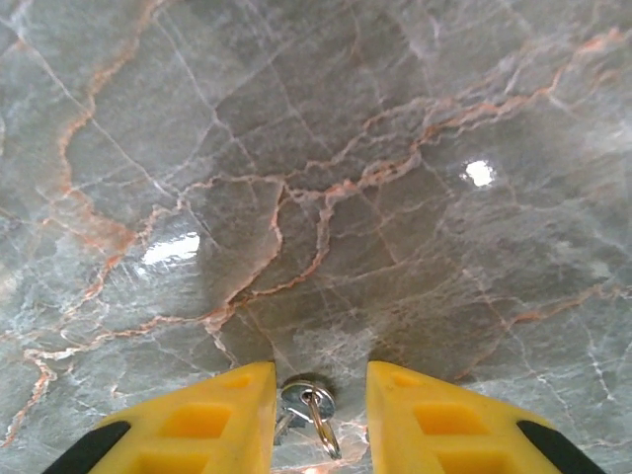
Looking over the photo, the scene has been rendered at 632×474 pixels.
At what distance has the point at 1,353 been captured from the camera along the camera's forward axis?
0.309 feet

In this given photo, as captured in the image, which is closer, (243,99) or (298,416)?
(243,99)

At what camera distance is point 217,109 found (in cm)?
6.1

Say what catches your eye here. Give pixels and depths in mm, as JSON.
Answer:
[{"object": "key", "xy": [304, 403], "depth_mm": 97}]

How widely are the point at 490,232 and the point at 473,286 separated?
0.042ft

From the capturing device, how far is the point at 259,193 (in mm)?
68

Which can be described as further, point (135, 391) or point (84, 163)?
point (135, 391)

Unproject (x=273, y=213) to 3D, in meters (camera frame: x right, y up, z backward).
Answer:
(-0.008, 0.004, -0.070)

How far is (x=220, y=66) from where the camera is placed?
0.057 m

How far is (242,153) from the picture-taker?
0.064 meters

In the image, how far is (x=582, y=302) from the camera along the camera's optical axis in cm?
7.7

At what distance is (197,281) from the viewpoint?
79mm

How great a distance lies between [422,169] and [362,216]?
13 millimetres

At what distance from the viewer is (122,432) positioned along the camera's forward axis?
6.2 cm

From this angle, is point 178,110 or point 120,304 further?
point 120,304

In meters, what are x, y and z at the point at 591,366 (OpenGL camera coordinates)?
(0.062, -0.030, -0.087)

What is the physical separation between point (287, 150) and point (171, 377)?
6.7cm

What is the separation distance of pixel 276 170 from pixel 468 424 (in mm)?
57
